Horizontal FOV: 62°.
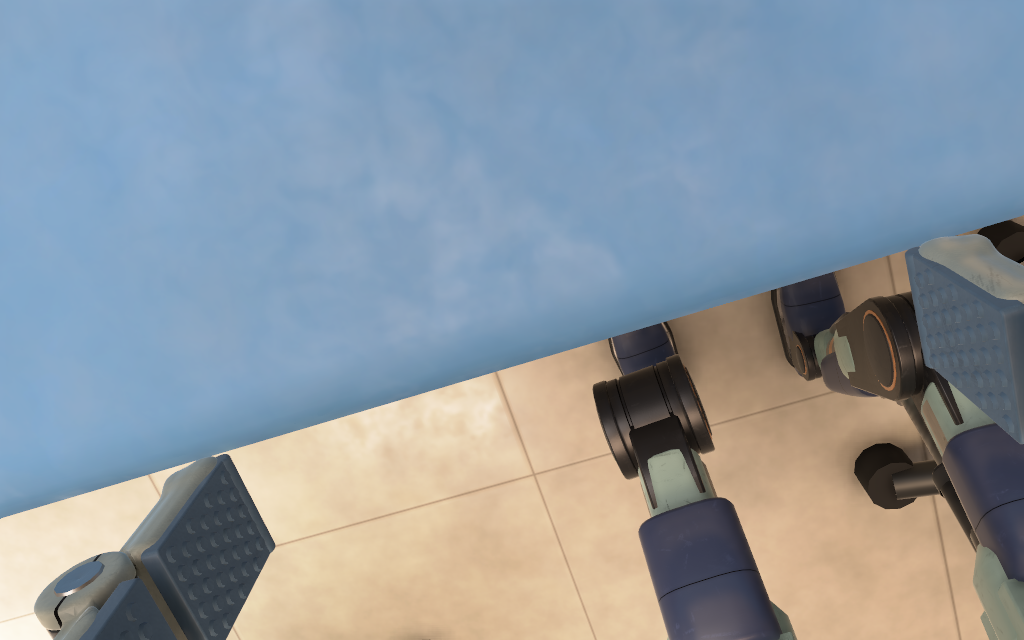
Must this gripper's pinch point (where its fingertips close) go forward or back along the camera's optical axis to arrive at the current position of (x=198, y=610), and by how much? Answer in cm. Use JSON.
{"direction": "back", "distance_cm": 1.9}

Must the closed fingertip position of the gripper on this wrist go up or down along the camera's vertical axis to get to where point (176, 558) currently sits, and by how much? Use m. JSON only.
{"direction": "down", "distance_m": 0.024}

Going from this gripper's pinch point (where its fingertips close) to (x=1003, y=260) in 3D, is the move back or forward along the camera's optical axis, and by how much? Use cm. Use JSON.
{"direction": "back", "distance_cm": 3.0}

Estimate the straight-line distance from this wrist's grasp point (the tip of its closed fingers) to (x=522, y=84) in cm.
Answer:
32.1

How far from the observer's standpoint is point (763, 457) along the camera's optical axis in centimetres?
134.8

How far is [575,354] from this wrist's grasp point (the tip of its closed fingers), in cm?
112.6

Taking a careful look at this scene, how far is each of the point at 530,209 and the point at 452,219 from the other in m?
0.045

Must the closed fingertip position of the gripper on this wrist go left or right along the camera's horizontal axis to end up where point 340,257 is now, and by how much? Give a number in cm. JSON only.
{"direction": "left", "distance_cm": 11.1}

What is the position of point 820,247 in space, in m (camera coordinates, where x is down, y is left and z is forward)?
(-0.042, -0.179, 0.491)

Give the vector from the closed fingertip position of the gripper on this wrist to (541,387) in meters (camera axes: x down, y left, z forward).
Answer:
(0.087, -0.035, 1.144)

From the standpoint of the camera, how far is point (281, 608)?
4.855 ft

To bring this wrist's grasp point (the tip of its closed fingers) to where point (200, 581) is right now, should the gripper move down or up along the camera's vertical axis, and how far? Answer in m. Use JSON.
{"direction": "down", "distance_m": 0.030}

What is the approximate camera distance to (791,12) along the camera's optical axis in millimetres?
441

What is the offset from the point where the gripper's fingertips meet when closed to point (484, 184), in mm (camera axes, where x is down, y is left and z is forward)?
(-94, 26, 306)

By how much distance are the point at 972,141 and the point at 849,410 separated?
92.6cm

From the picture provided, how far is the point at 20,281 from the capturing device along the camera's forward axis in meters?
0.506

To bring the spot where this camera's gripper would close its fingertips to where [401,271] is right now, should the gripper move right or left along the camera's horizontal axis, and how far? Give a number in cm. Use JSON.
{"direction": "left", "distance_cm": 7.5}

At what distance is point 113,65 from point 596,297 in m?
0.297

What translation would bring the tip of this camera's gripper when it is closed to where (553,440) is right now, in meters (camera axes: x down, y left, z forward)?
(0.173, -0.055, 1.176)

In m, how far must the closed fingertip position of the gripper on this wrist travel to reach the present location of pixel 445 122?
0.324
